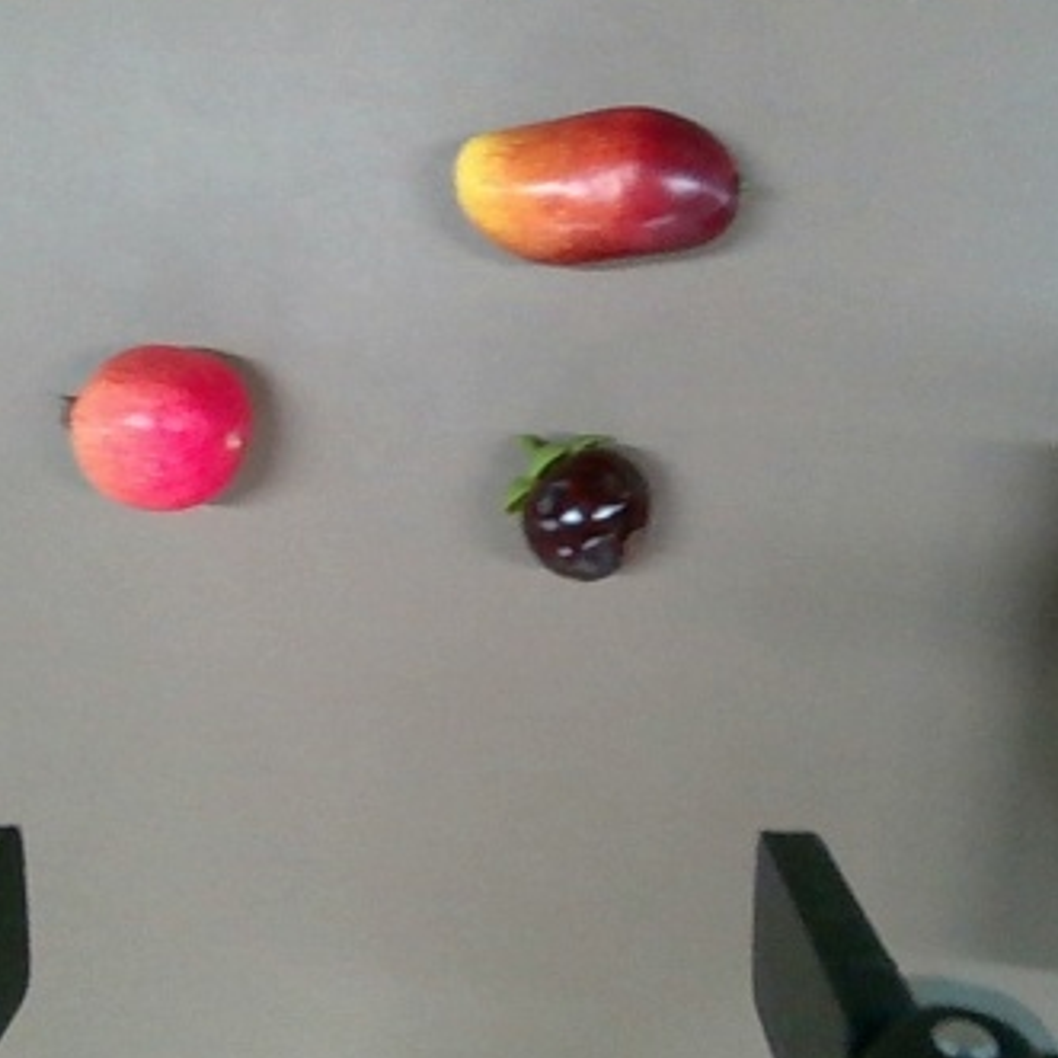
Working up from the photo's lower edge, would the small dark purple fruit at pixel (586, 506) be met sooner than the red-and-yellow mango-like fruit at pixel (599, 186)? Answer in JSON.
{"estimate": "yes"}

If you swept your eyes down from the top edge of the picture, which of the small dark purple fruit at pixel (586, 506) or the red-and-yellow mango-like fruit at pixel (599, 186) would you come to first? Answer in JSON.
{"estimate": "the red-and-yellow mango-like fruit"}

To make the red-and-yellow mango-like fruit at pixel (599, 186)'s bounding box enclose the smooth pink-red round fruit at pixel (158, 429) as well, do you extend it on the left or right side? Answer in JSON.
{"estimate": "left"}

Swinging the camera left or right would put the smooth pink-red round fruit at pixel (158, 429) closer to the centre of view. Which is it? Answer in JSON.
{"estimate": "left"}

